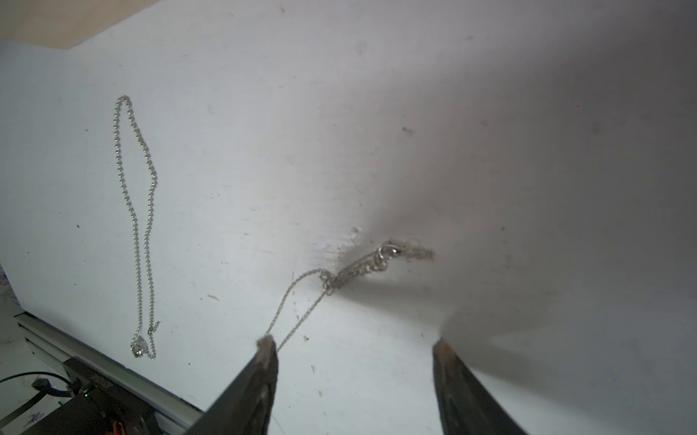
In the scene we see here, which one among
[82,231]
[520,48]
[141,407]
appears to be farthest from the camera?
[141,407]

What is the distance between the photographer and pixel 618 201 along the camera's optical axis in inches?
2.69

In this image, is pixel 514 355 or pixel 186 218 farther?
pixel 186 218

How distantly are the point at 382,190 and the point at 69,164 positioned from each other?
25.6cm

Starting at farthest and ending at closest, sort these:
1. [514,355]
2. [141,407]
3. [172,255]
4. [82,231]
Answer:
[141,407] → [82,231] → [172,255] → [514,355]

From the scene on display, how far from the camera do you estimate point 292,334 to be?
0.14 m

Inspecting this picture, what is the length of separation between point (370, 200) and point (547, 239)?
59 mm

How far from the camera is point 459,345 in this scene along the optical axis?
0.10m

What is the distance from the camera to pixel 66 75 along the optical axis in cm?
16.2

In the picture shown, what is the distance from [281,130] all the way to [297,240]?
4.8 centimetres

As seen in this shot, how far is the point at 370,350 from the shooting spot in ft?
0.39

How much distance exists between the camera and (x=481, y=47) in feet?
0.23

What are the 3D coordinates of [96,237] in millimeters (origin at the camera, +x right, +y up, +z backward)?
(-217, -17, -208)

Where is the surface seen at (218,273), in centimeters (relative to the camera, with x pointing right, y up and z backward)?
(-8.2, -3.3, -15.1)

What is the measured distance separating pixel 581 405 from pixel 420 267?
0.07 metres

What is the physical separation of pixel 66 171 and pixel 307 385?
24.7 centimetres

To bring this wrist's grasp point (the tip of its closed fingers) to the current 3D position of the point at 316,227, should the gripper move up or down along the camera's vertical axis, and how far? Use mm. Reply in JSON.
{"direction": "up", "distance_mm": 46}

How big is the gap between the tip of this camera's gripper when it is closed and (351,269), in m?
0.03

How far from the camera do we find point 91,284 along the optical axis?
0.788 ft

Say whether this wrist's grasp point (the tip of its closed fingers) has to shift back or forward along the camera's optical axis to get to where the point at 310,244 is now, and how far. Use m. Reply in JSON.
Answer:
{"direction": "forward", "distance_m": 0.021}

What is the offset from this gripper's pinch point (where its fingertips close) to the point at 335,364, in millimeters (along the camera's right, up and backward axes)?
(-9, -23, -35)

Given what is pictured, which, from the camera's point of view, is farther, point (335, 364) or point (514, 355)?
point (335, 364)

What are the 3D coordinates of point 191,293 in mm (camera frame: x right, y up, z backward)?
(-111, -50, -170)

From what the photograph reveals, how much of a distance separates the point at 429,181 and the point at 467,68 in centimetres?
3.3

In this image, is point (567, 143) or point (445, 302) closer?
point (567, 143)

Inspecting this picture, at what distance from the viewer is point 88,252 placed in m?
0.22

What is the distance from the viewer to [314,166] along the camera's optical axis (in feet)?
0.34
